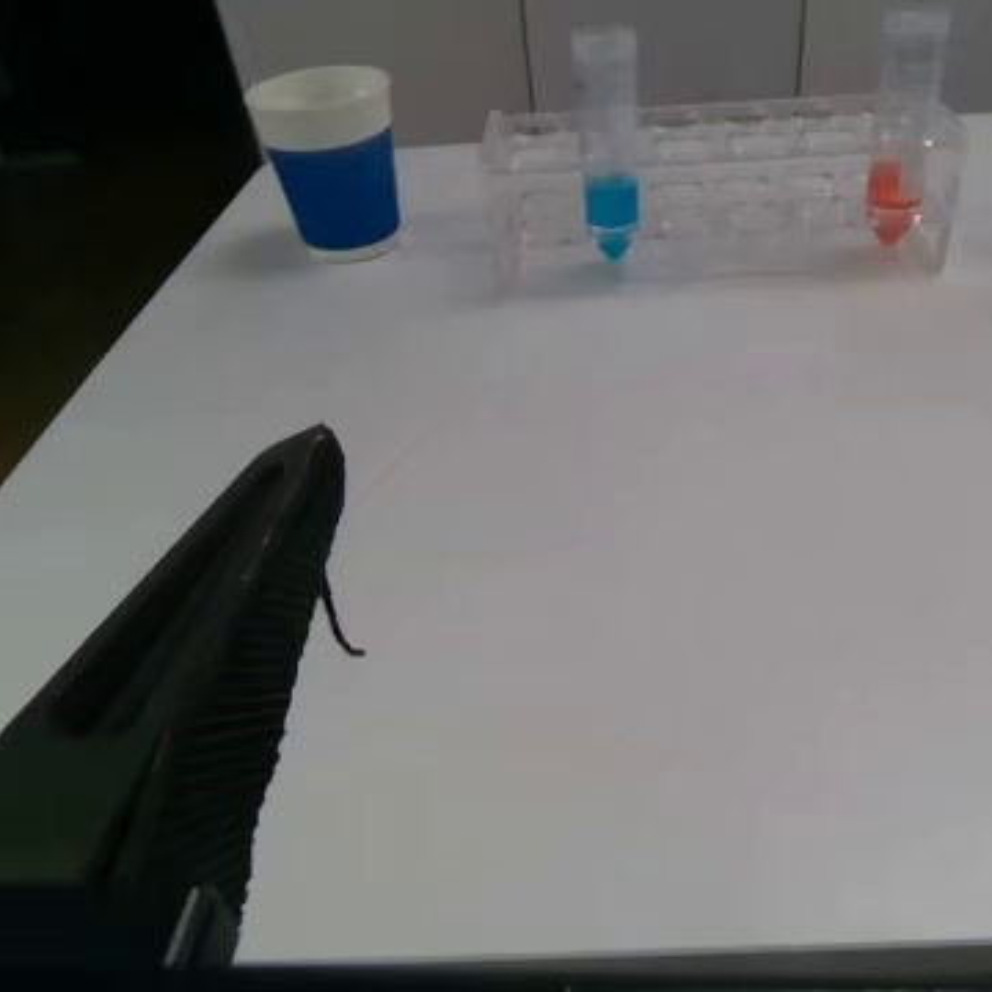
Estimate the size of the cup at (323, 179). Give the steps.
Actual size ≈ 10.5 cm
Endpoints: (316, 70), (329, 260)
Size in the image = sqrt((329 - 316)^2 + (260 - 70)^2) = 190 px
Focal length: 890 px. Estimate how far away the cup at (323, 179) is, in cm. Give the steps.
Distance = focal length * actual size / size in the image = 890 * 10.5 / 190 = 49.2 cm
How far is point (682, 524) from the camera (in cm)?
33.1
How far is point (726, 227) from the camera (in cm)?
46.1
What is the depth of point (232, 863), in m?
0.078
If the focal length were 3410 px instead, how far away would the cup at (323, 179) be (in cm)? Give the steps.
Distance = focal length * actual size / size in the image = 3410 * 10.5 / 190 = 188.4 cm
